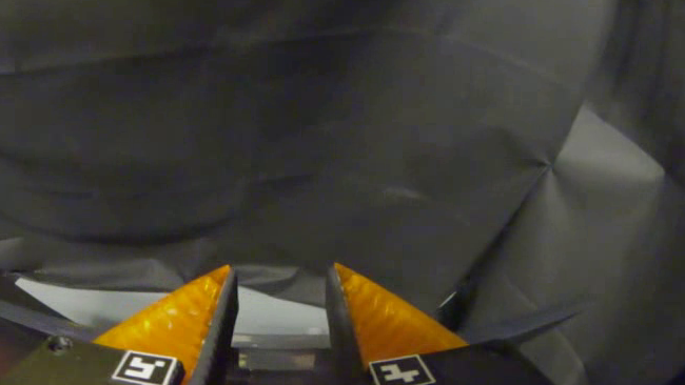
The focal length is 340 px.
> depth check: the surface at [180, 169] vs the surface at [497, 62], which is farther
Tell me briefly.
My answer is the surface at [180, 169].
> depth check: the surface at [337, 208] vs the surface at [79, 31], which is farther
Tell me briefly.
That would be the surface at [337, 208].
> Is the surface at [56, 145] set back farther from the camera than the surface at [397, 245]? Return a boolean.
False
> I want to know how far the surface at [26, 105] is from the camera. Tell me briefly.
33.2 cm or so.
